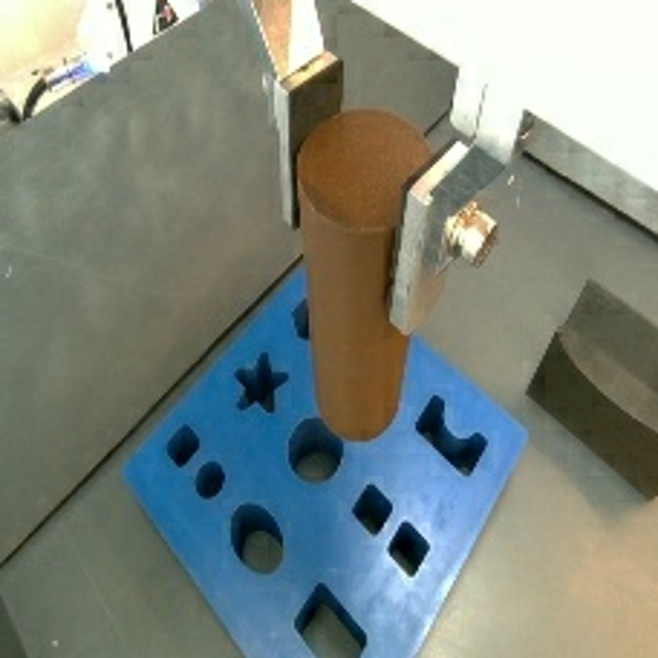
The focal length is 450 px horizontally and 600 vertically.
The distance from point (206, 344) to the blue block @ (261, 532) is 150 mm.
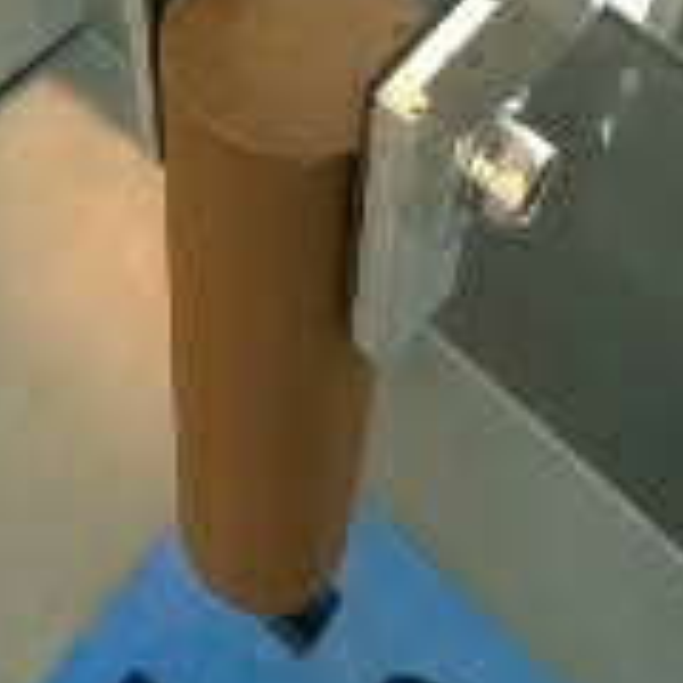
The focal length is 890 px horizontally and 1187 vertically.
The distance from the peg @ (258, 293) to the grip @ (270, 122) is 20 mm.
